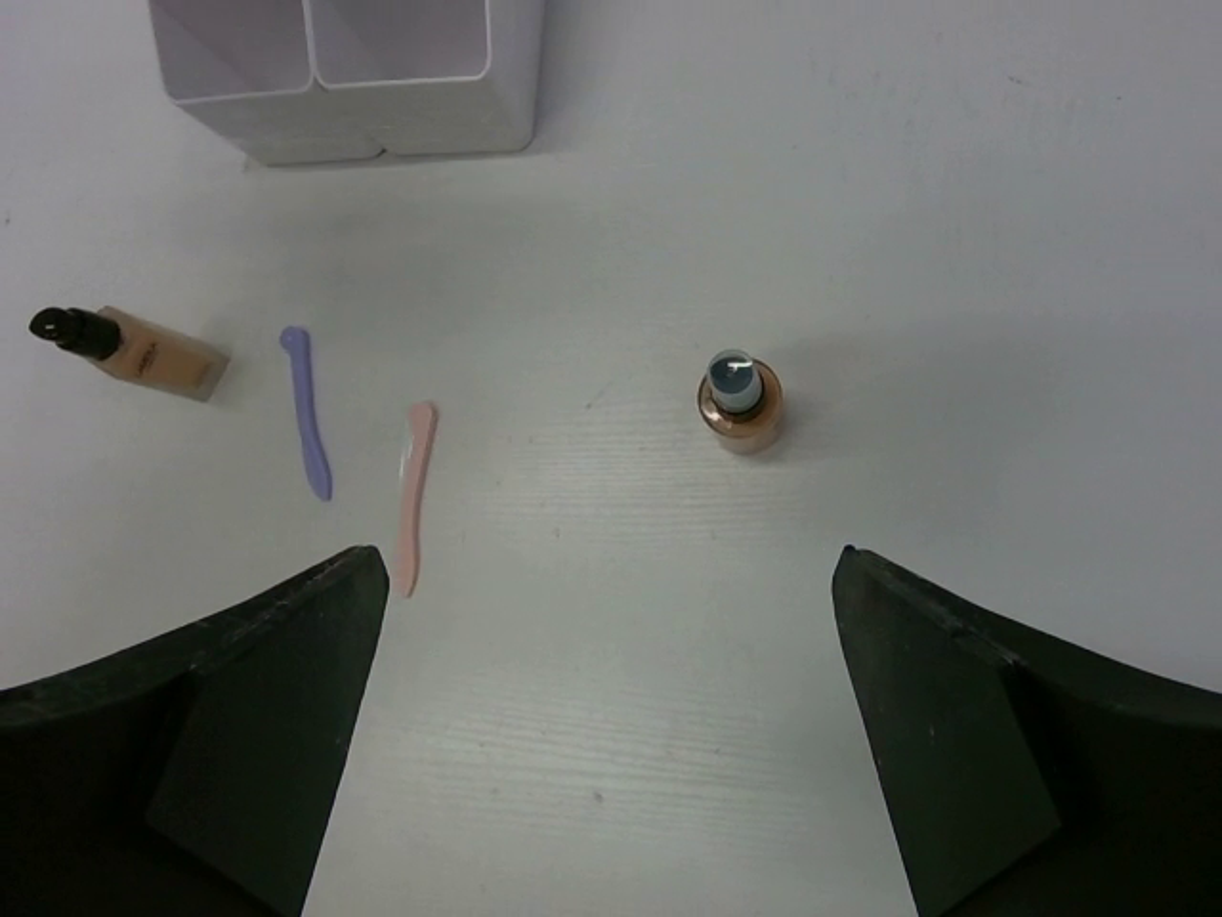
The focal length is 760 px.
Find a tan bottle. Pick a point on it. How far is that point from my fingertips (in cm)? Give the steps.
Where the fingertips would meet: pixel (604, 561), depth ≈ 14.9 cm
Tan bottle: pixel (125, 344), depth ≈ 38.7 cm
Forward = object depth − fingertip depth = 38.7 − 14.9 = 23.8 cm
Right of the fingertips ≈ -24.9 cm
Down from the fingertips ≈ -7.8 cm
Total distance = √(forward² + right² + down²) = √(23.8² + (-24.9)² + (-7.8)²) = 35.3 cm
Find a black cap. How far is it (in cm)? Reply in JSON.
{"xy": [83, 333], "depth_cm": 37.1}
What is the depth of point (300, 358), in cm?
43.8
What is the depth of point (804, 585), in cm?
35.9
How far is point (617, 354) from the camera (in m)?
0.40
